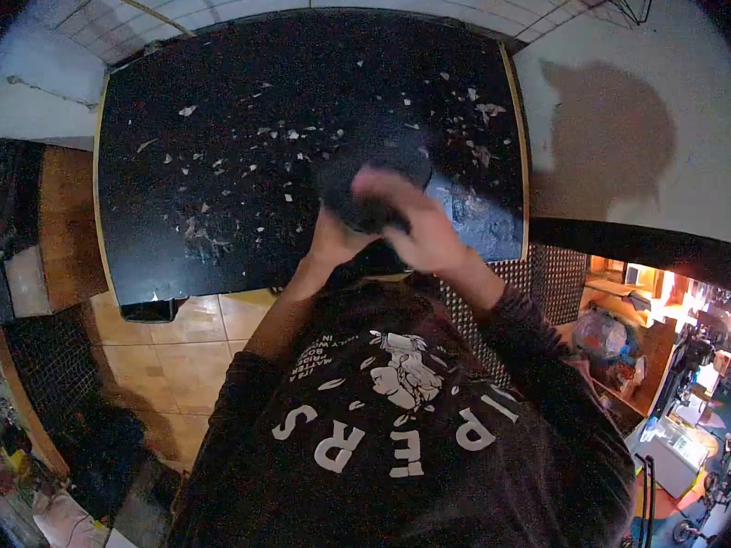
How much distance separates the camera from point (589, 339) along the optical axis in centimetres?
171.6

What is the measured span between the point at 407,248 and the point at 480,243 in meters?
0.296

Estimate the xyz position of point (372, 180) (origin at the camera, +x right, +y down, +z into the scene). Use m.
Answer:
(0.008, -0.106, 0.311)

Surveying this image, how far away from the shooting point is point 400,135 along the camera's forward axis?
457mm

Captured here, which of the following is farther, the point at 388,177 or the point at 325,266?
the point at 325,266

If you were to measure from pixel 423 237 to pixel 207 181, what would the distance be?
1.230 feet

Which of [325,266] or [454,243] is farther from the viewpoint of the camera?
[325,266]

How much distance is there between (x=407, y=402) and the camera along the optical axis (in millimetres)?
219

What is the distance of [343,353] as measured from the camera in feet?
0.938

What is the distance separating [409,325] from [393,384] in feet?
0.416

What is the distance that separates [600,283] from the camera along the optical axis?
1.770 meters

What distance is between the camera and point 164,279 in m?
0.450

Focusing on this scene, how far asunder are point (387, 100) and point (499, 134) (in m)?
0.242

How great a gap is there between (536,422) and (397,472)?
0.751ft

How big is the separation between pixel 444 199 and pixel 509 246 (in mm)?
188

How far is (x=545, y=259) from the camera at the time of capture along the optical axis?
158.9 centimetres

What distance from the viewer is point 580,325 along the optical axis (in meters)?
1.732

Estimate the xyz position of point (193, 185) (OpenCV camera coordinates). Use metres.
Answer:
(-0.299, -0.158, 0.415)

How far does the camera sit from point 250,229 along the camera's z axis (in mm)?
454

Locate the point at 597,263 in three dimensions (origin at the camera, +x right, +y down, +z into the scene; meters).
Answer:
(1.852, -0.103, 1.711)
